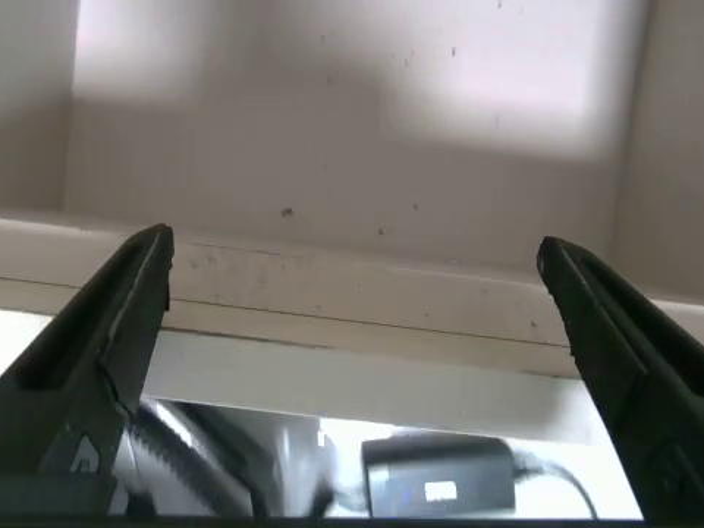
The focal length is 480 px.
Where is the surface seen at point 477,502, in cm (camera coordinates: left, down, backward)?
(-16.2, 31.2, -63.4)

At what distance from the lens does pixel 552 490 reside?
66.9 cm

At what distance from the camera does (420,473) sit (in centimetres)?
63.7

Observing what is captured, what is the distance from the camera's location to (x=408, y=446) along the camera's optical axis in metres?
0.642

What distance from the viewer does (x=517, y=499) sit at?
2.140 feet

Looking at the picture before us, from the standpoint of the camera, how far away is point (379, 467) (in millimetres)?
634

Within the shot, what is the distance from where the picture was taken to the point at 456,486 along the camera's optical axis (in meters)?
0.639

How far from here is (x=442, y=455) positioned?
637mm

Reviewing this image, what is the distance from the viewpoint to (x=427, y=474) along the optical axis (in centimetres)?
63.7

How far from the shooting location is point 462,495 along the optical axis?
63.7cm
